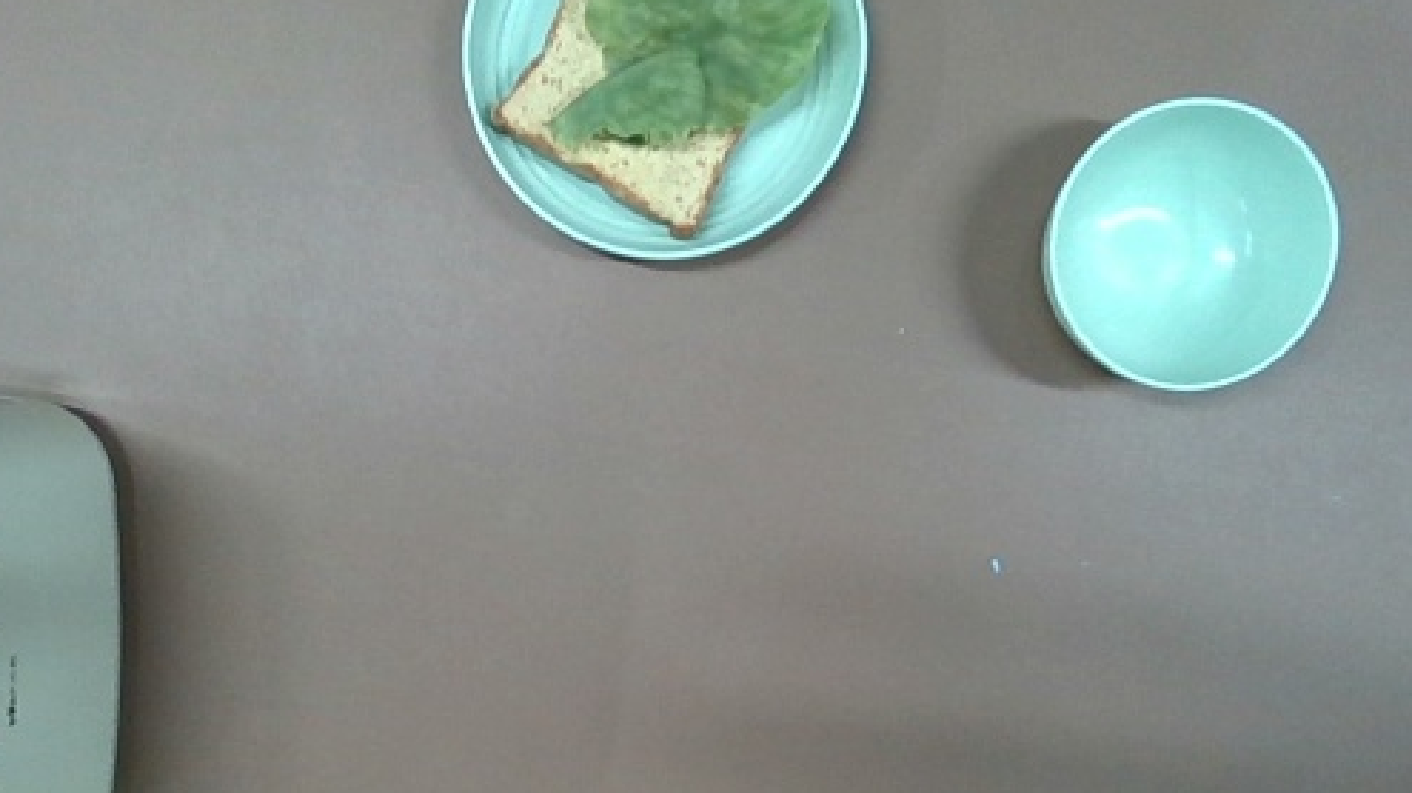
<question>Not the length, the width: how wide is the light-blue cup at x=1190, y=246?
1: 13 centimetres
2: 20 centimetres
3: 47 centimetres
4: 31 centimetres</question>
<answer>1: 13 centimetres</answer>
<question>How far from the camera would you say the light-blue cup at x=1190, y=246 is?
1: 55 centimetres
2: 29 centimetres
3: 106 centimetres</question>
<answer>1: 55 centimetres</answer>
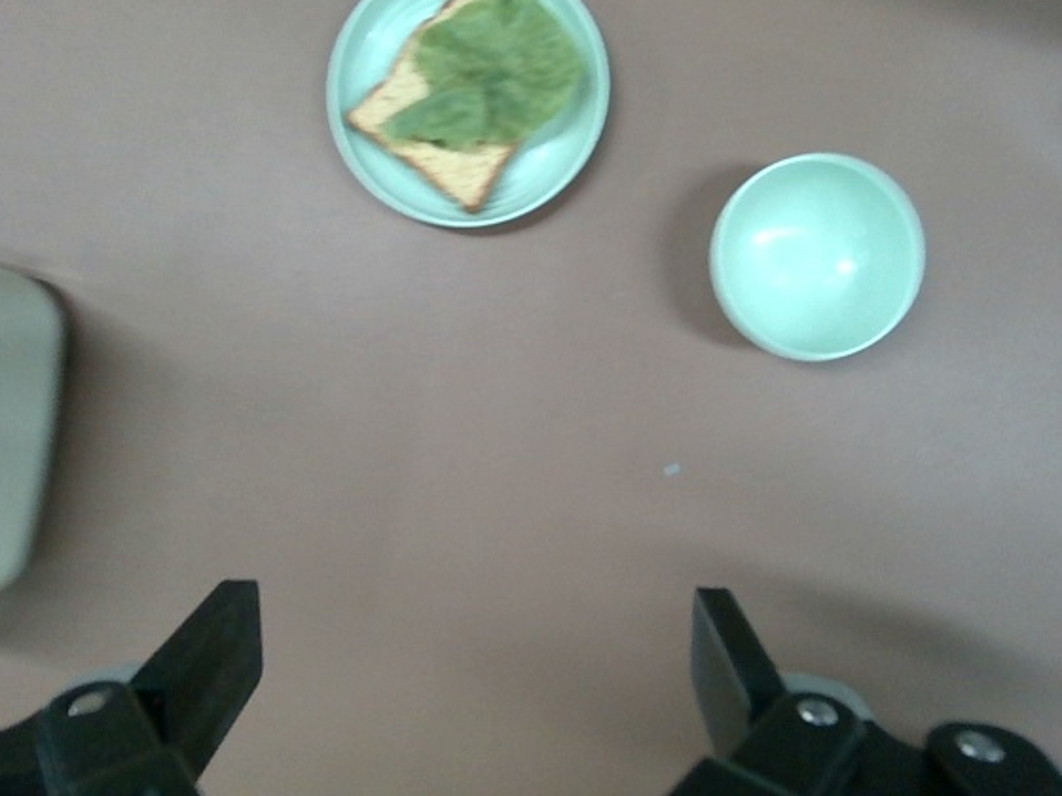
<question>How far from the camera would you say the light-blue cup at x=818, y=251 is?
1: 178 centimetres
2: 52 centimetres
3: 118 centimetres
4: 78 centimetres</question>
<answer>2: 52 centimetres</answer>
